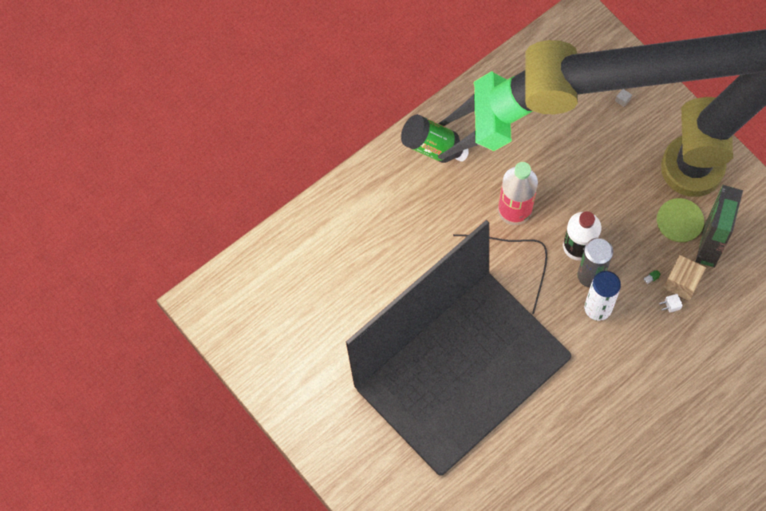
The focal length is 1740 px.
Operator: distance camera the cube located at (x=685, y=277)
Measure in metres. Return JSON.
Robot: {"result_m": 3.32}
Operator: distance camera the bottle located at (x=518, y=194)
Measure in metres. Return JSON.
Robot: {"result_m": 3.29}
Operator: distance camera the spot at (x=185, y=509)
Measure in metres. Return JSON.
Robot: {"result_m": 4.12}
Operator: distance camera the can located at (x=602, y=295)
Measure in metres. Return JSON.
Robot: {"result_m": 3.22}
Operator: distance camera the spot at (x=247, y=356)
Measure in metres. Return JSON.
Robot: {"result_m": 3.31}
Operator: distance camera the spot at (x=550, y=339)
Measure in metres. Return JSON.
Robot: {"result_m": 3.31}
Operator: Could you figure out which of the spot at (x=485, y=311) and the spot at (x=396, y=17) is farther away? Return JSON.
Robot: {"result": "spot at (x=396, y=17)"}
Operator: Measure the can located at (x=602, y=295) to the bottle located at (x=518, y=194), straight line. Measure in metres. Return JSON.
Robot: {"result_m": 0.25}
